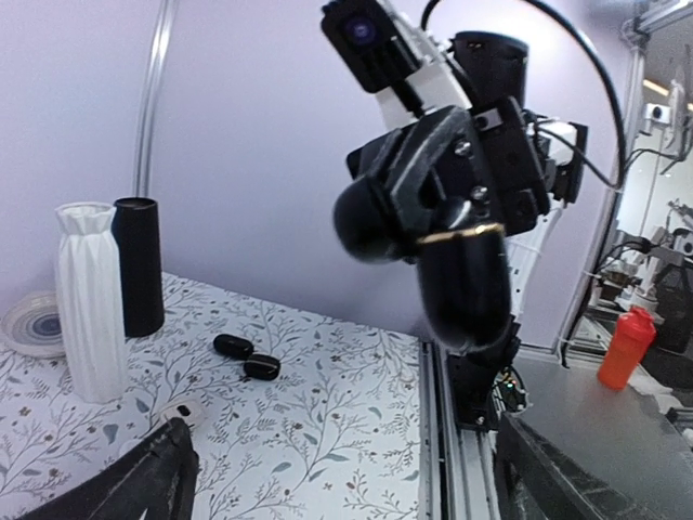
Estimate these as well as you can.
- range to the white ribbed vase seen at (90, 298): 33.3 cm.
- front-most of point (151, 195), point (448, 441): Point (448, 441).
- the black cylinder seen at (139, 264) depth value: 49.7 cm.
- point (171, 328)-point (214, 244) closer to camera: Point (171, 328).
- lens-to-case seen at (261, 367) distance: 50.4 cm.
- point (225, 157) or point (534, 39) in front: Point (534, 39).
